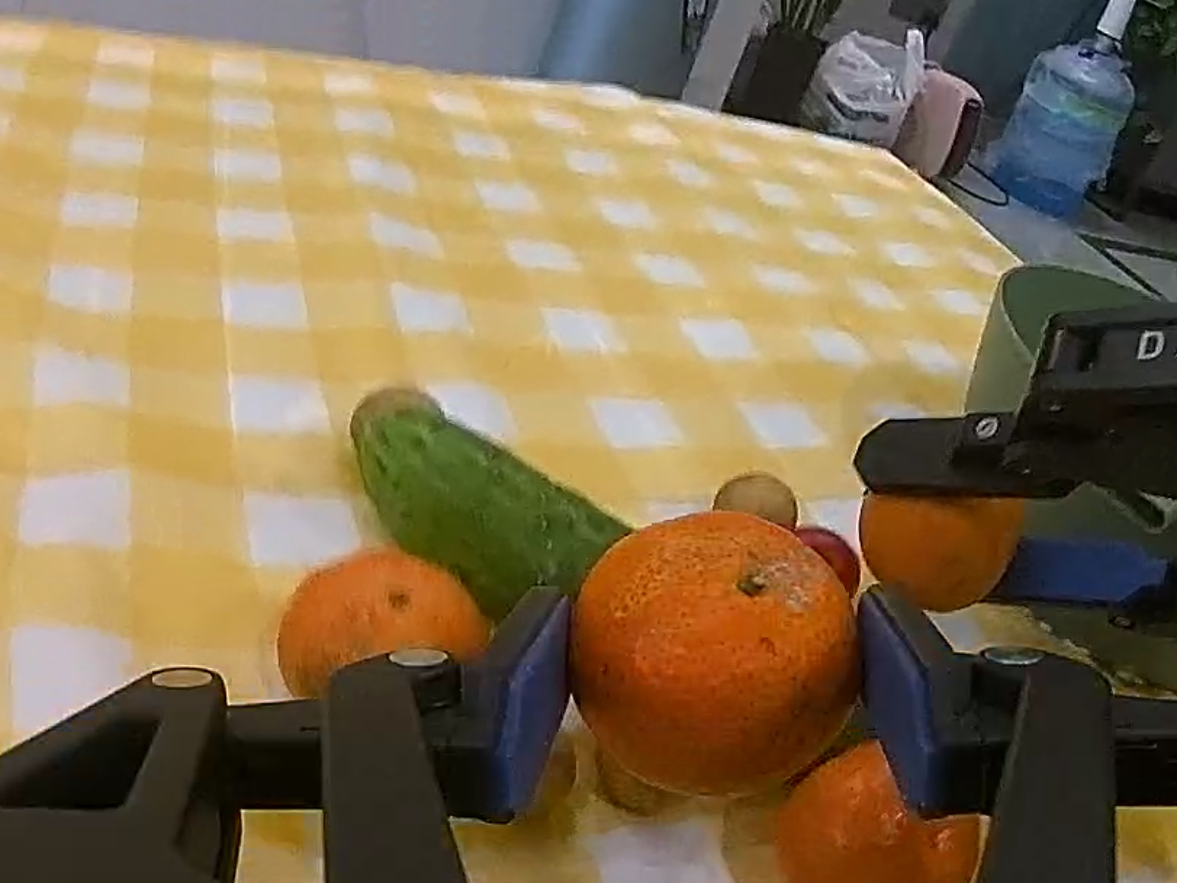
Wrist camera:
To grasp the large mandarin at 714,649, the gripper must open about 1.4in.
